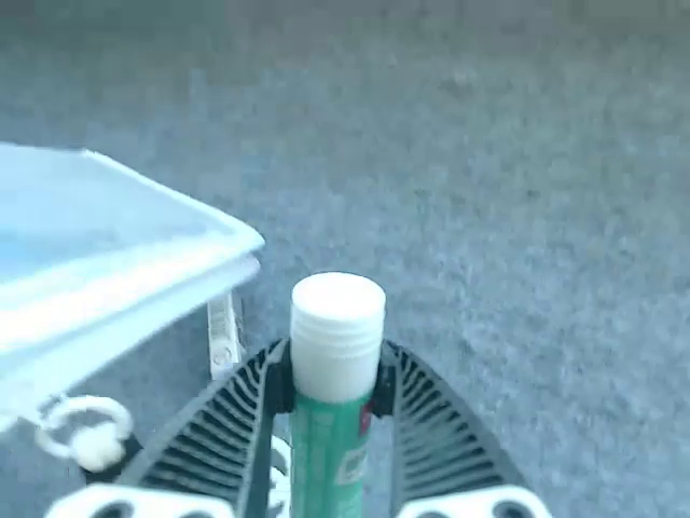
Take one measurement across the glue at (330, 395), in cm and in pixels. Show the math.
Actual span: about 1.8 cm
Endpoints: (296, 393), (370, 398)
Span in the image = sqrt((370 - 296)^2 + (398 - 393)^2) = 74 px
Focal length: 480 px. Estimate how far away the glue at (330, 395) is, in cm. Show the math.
Depth = focal length * actual span / span in the image = 480 * 1.8 / 74 = 11.7 cm
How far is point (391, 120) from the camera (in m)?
0.358
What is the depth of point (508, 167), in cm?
31.5
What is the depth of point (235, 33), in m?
0.454
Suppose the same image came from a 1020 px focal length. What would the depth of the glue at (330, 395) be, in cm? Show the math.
Depth = focal length * actual span / span in the image = 1020 * 1.8 / 74 = 24.8 cm
